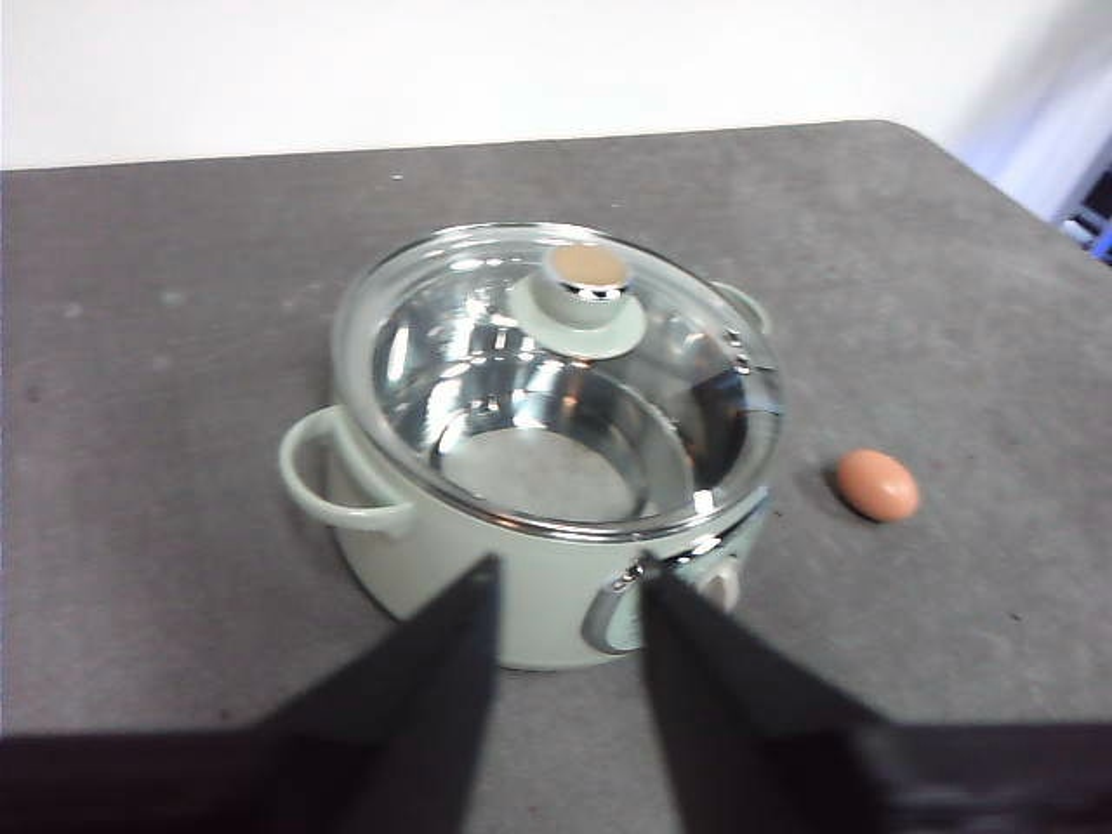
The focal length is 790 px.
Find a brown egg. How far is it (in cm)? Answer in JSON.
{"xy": [878, 485], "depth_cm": 54.2}
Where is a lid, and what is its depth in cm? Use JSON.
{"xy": [574, 390], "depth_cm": 52.1}
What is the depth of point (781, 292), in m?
0.741
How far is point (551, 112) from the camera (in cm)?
85.8
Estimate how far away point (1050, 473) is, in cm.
63.2
